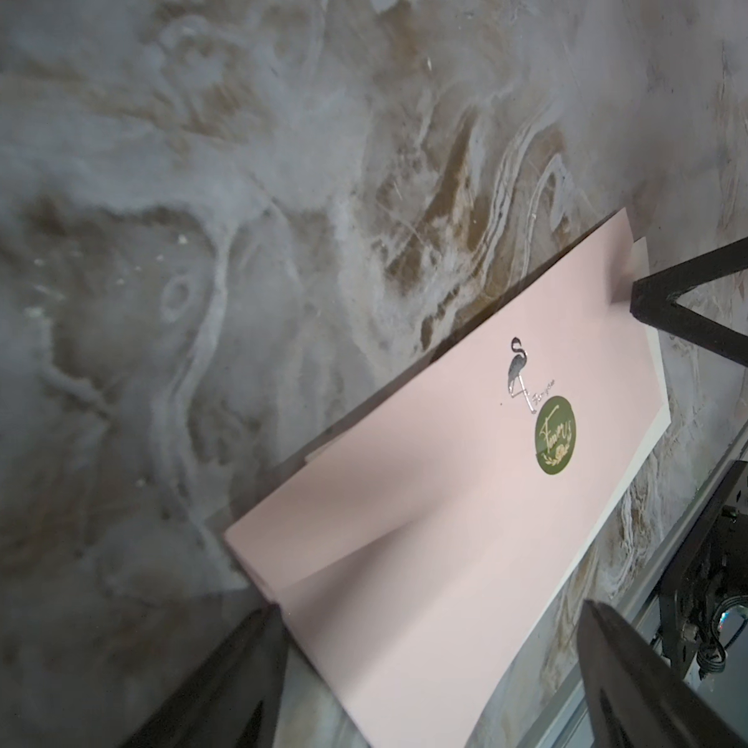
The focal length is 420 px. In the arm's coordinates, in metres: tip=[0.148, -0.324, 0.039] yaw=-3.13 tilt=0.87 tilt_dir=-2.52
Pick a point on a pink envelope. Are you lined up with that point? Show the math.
Pink envelope: pixel (413, 549)
Going straight down, the gripper lands at: (366, 587)
Gap right in the image ≈ 0.016 m
Gap up in the image ≈ 0.006 m
Image right, in the arm's axes = (cos(yaw), sin(yaw)) = (cos(-3.13), sin(-3.13)) = (-1.000, -0.012)
Image up, in the arm's axes = (-sin(yaw), cos(yaw)) = (0.012, -1.000)
Move = gap right * image right + gap up * image up = 0.016 * (-1.000, -0.012) + 0.006 * (0.012, -1.000) = (-0.016, -0.006) m
New position = tip + move = (0.148, -0.324) + (-0.016, -0.006) = (0.132, -0.330) m
Distance to move = sqrt((-0.016)^2 + (-0.006)^2) = 0.017 m
Lined up (within 0.02 m)? 0.017 < 0.02, so yes
